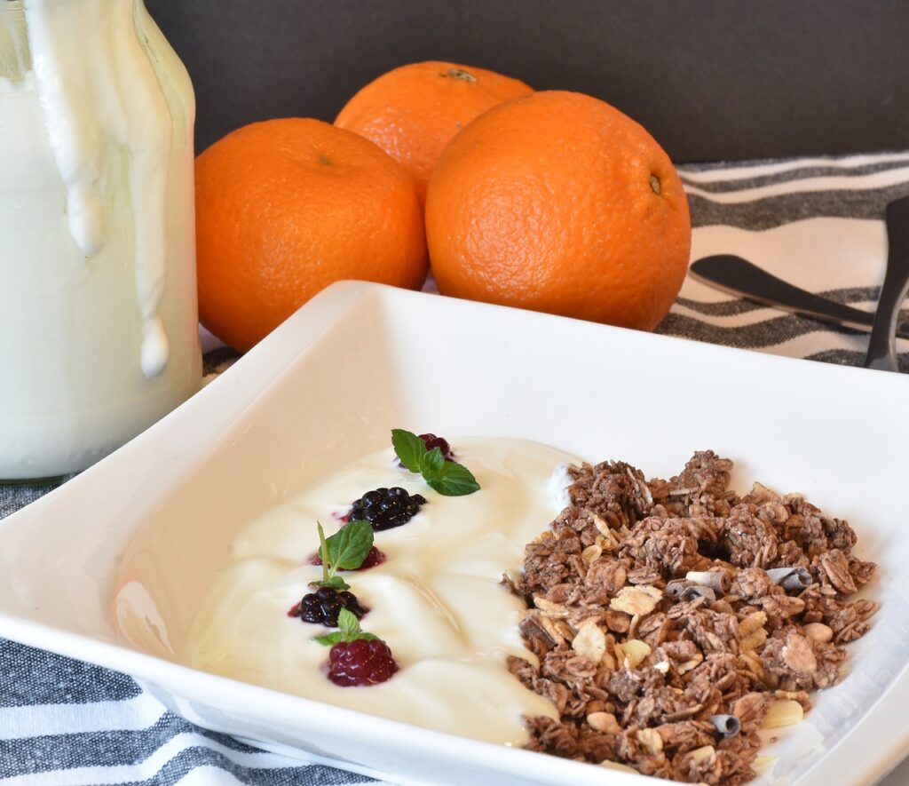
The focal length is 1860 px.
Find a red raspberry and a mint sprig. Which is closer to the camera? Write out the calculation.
Red raspberry: pixel (361, 662), depth ~ 44.7 cm
Mint sprig: pixel (432, 465), depth ~ 53.7 cm
Compare the depths: 44.7 < 53.7
Answer: red raspberry
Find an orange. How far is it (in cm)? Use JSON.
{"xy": [559, 213], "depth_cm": 59.9}
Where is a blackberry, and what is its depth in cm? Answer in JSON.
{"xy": [386, 508], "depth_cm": 51.5}
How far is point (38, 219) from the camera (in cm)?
52.7
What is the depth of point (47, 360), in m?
0.545
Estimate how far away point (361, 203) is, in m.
0.617
